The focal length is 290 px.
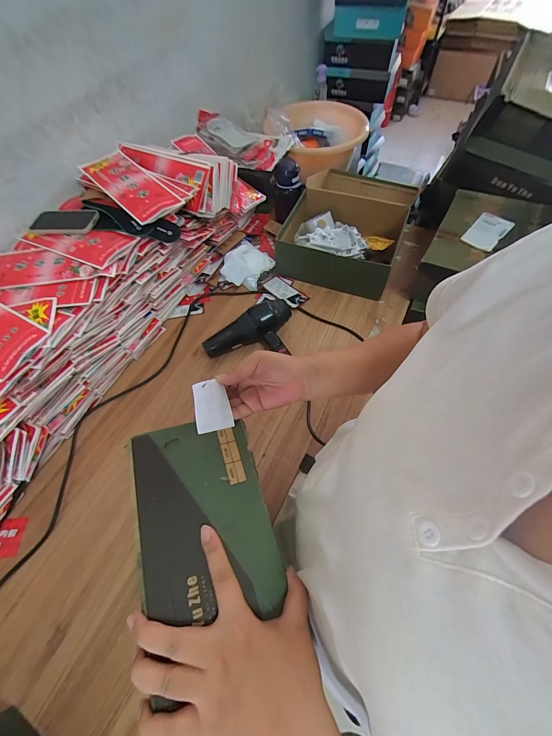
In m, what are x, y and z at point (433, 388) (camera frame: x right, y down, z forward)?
(0.115, 0.015, 0.212)

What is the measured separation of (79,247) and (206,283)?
1.057 ft

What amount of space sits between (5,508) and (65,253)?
1.845 ft

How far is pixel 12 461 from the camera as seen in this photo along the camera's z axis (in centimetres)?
58.8

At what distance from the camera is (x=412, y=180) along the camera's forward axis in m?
1.800

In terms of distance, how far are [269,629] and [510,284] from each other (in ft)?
1.056

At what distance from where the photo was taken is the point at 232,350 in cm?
76.3

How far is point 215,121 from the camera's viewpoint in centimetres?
102.8

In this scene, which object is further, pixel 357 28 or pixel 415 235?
pixel 357 28

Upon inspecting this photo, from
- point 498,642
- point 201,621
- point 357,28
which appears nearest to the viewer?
point 498,642

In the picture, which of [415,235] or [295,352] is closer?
[295,352]

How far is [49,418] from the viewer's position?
2.065 feet

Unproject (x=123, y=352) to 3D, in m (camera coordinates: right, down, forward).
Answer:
(-0.387, -0.041, 0.740)

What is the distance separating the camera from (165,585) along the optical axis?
10.13 inches

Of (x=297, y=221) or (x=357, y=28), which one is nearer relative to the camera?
(x=297, y=221)

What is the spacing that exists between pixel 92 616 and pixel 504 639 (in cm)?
67.0

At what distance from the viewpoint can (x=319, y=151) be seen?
1073 millimetres

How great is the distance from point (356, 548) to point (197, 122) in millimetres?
1368

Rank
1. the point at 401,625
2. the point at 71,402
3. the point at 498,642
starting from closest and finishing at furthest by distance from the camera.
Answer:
the point at 498,642 → the point at 401,625 → the point at 71,402

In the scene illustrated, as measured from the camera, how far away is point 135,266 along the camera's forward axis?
0.671 metres

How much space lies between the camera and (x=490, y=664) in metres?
0.124

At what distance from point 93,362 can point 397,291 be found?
32.72 inches

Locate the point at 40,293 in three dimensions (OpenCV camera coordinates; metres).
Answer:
(-0.493, -0.156, 0.610)
